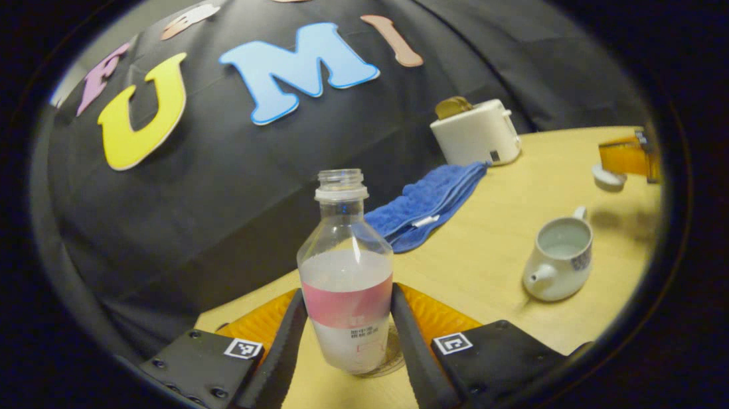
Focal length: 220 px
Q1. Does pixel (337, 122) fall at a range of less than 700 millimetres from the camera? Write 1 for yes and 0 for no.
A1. 1

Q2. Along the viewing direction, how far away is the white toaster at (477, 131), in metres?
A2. 0.447 metres

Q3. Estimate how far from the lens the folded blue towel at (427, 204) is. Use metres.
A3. 0.429 metres

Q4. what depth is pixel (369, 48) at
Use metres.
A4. 0.506 metres

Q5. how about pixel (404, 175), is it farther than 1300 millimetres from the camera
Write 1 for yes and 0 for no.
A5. 0

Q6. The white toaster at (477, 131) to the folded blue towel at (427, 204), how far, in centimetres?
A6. 25.5 centimetres

